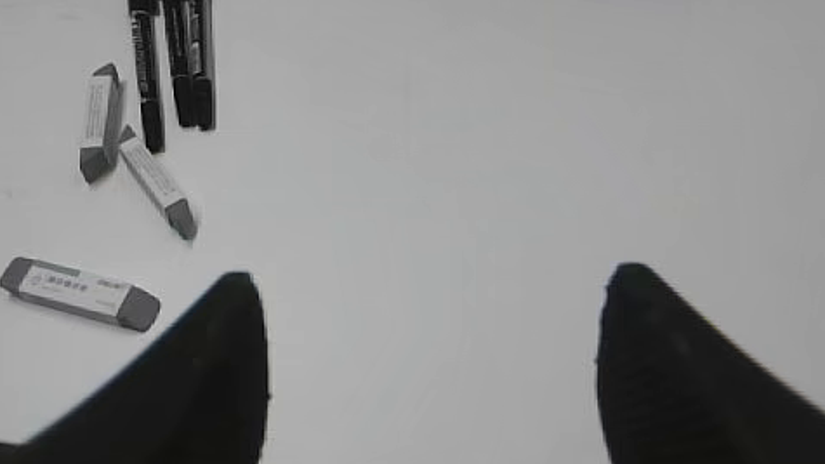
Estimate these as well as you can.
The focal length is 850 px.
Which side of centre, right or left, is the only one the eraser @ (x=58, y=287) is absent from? Right.
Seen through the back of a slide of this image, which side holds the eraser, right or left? Right.
